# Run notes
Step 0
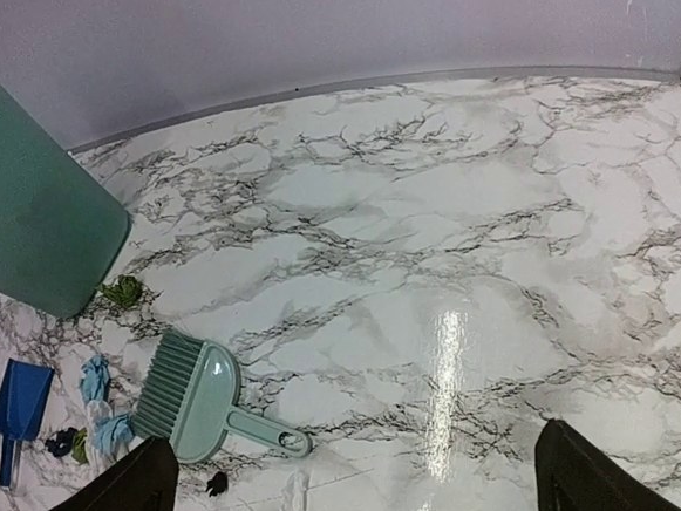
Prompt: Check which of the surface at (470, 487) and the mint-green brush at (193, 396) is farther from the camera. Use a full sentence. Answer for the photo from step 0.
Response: Comparing how far the surface at (470, 487) and the mint-green brush at (193, 396) are from the camera, the farther is the mint-green brush at (193, 396).

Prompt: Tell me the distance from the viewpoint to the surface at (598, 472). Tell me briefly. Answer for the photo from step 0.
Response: The surface at (598, 472) sits 64mm from the camera.

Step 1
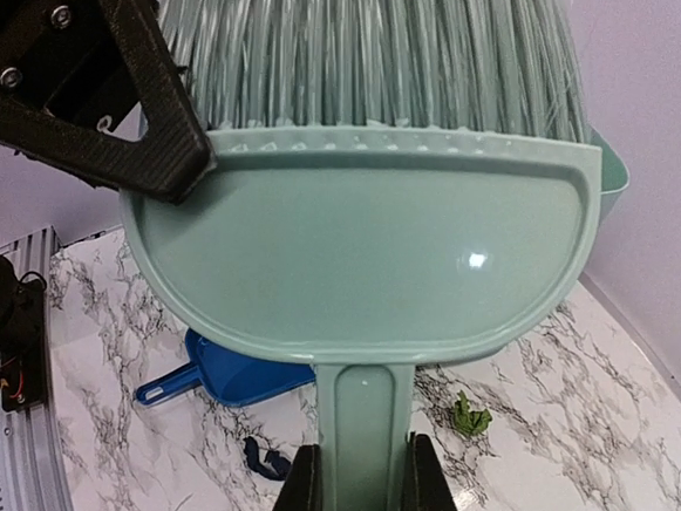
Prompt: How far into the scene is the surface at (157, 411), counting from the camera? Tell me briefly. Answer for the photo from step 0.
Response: The depth of the surface at (157, 411) is 344mm.

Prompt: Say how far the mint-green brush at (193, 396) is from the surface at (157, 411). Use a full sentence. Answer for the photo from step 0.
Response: The mint-green brush at (193, 396) and the surface at (157, 411) sit about 46mm from each other.

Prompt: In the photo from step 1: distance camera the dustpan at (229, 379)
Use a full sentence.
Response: In camera coordinates, the dustpan at (229, 379) has a depth of 410mm.

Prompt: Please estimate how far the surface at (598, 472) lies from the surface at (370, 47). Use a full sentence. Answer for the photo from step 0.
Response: Between the surface at (598, 472) and the surface at (370, 47), the distance is 489mm.

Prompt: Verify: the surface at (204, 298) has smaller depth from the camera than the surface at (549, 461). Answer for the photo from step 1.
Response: yes

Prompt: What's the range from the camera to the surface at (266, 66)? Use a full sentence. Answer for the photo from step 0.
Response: From the look of it, the surface at (266, 66) is 498mm from the camera.

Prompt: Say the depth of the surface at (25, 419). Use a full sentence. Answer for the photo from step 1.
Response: The distance between the lens and the surface at (25, 419) is 350mm.

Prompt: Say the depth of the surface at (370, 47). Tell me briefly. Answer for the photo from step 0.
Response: The depth of the surface at (370, 47) is 450mm.

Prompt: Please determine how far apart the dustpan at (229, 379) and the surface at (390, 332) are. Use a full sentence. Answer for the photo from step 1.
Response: Measured point to point, the dustpan at (229, 379) and the surface at (390, 332) are 367mm apart.

